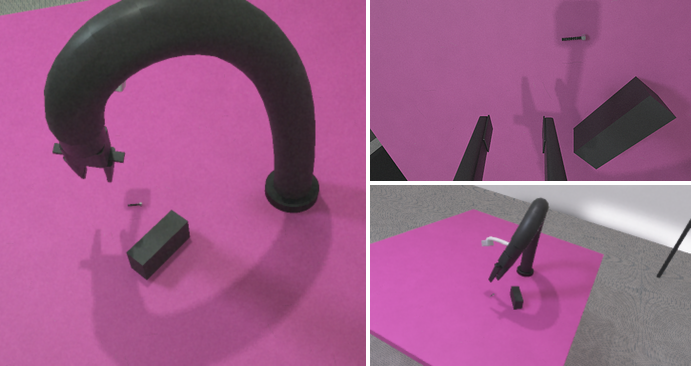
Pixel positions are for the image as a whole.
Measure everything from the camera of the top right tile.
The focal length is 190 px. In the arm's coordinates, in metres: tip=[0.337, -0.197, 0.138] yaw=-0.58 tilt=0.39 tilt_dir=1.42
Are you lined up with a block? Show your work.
Block: pixel (620, 123)
Where the gripper would land: (541, 64)
Offset right in the picture ≈ 0.088 m
Offset up in the picture ≈ -0.041 m
Picture right, in the arm's axes = (cos(yaw), sin(yaw)) = (cos(-0.58), sin(-0.58)) = (0.836, -0.548)
Picture up, in the arm's axes = (-sin(yaw), cos(yaw)) = (0.548, 0.836)
Move = offset right × picture right + offset up × picture up = 0.088 × (0.836, -0.548) + (-0.041) × (0.548, 0.836) = (0.051, -0.083) m
New position = tip + move = (0.337, -0.197) + (0.051, -0.083) = (0.388, -0.280) m
Length of the move = √(0.051² + (-0.083)²) = 0.097 m
Lined up (within 0.02 m)? 0.097 ≥ 0.02, so no
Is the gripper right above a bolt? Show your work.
Bolt: pixel (577, 38)
Where the gripper would land: (541, 64)
Offset right in the picture ≈ 0.037 m
Offset up in the picture ≈ 0.033 m
Picture right, in the arm's axes = (cos(yaw), sin(yaw)) = (cos(-0.58), sin(-0.58)) = (0.836, -0.548)
Picture up, in the arm's axes = (-sin(yaw), cos(yaw)) = (0.548, 0.836)
Move = offset right × picture right + offset up × picture up = 0.037 × (0.836, -0.548) + 0.033 × (0.548, 0.836) = (0.049, 0.007) m
New position = tip + move = (0.337, -0.197) + (0.049, 0.007) = (0.386, -0.190) m
Length of the move = √(0.049² + 0.007²) = 0.049 m
Lined up (within 0.02 m)? 0.049 ≥ 0.02, so no
